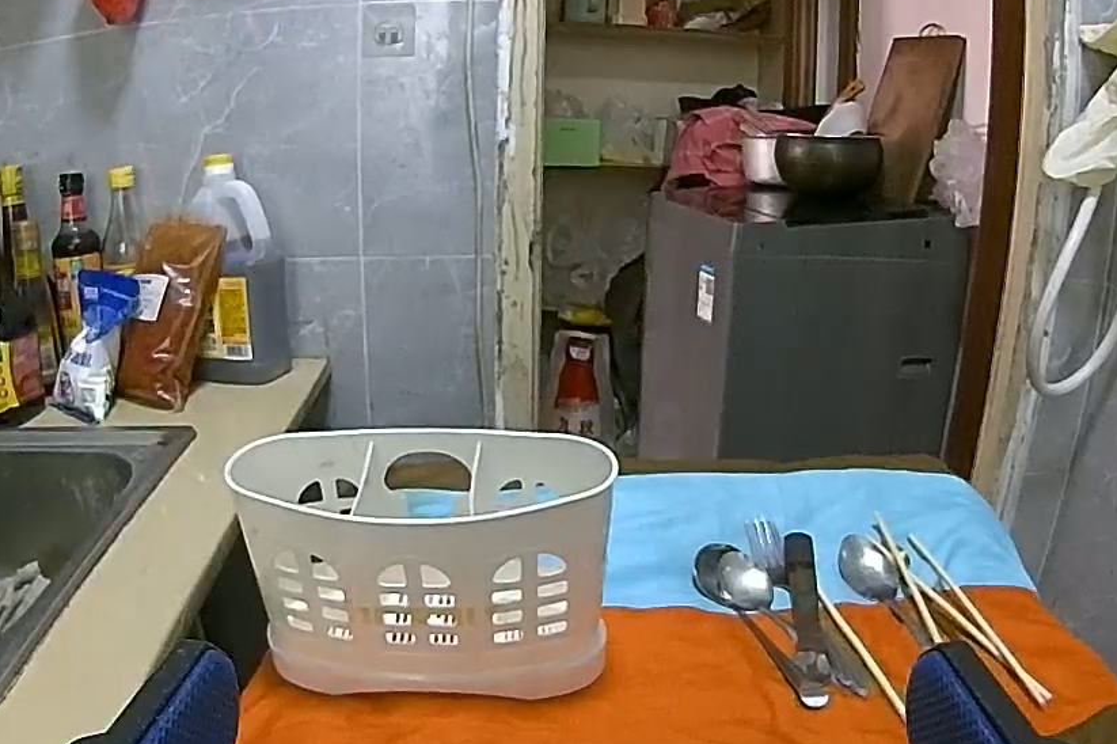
width of the white slotted utensil basket located at column 420, row 557: 17.7 centimeters
camera depth of the blue cloth located at column 661, row 515: 59.7 centimeters
nearer of the white slotted utensil basket located at column 420, row 557 and the metal spoon located at column 751, row 588: The white slotted utensil basket
